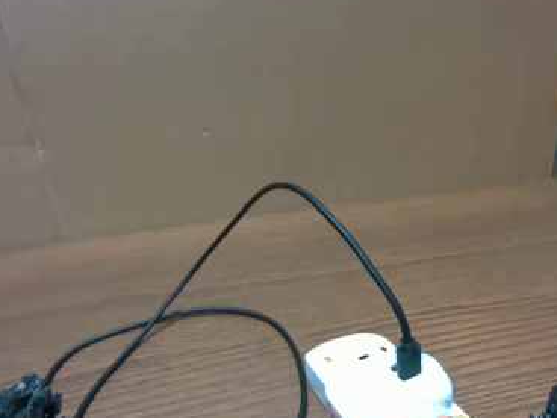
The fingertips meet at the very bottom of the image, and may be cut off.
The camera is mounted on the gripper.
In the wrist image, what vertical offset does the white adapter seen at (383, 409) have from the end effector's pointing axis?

12.7 centimeters down

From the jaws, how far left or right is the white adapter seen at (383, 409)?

4.0 centimeters to the right

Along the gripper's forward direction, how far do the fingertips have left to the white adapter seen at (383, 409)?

12.7 centimeters

